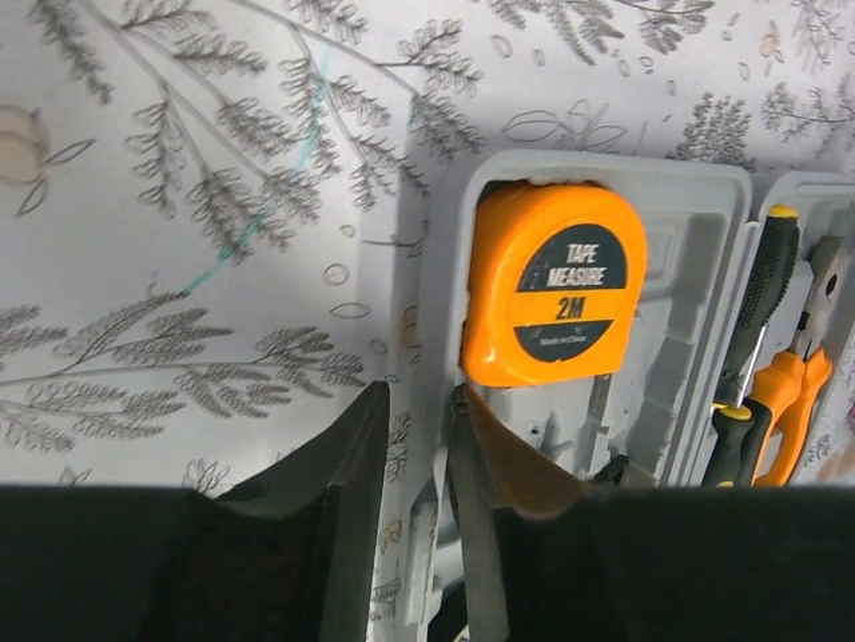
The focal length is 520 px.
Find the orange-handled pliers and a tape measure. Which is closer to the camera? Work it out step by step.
Orange-handled pliers: pixel (788, 387), depth ≈ 24.4 cm
Tape measure: pixel (559, 250), depth ≈ 13.5 cm
Comparison: 13.5 < 24.4
Closer to the camera: tape measure
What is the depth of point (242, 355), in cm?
13.0
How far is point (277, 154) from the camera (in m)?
0.12
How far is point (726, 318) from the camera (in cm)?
19.9
